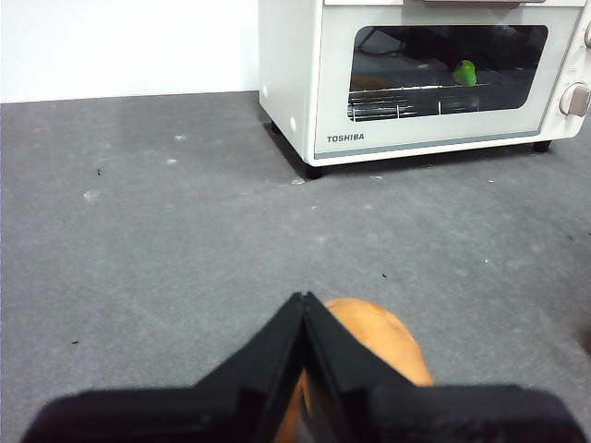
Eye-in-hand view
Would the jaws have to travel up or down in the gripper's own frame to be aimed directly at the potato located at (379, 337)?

down

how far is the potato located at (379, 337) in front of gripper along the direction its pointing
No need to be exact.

7 cm

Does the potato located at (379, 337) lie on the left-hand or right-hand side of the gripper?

right

